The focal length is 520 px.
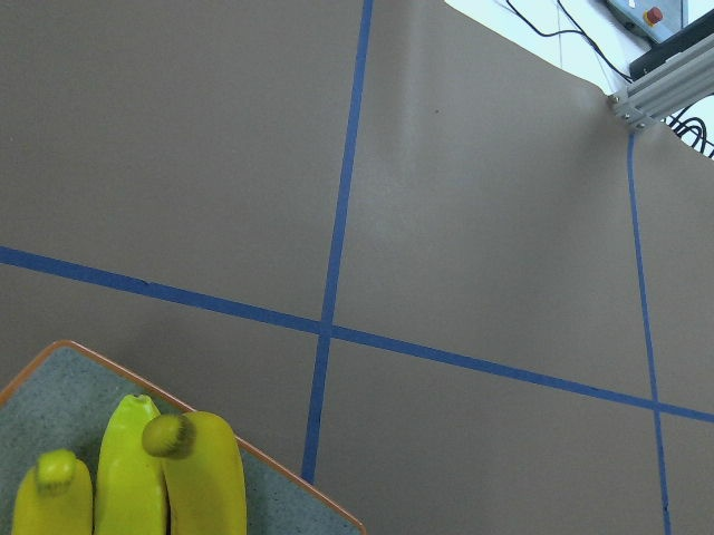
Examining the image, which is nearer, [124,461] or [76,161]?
[124,461]

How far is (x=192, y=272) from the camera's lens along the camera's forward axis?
0.361m

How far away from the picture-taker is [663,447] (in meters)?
0.551

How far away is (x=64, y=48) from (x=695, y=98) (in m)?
0.688

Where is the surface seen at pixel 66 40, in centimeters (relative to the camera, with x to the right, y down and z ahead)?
(-20.4, -16.1, 36.3)

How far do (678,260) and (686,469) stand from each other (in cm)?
25.9

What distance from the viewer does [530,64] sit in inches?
24.56

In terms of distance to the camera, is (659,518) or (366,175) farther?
(659,518)

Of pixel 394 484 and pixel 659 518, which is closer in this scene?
pixel 394 484

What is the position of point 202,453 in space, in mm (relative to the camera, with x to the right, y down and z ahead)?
(-70, 83, 234)

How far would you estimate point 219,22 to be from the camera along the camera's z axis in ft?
1.404

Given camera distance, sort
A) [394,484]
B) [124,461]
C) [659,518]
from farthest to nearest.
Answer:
[659,518] → [394,484] → [124,461]

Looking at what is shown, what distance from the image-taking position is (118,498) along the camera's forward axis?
24.2cm

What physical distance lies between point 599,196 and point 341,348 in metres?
0.400

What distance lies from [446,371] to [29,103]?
36.8 centimetres

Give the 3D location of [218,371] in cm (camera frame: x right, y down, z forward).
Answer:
(-9.4, 6.9, 35.1)

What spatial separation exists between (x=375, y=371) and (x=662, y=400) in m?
0.368

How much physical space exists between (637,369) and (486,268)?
0.223 metres

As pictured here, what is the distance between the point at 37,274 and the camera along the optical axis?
31.5 centimetres

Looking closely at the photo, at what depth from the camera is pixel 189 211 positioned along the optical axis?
1.220 ft

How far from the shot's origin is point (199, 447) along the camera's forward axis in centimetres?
23.2

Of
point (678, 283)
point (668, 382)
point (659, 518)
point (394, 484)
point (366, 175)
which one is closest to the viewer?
point (394, 484)

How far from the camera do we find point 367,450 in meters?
0.388
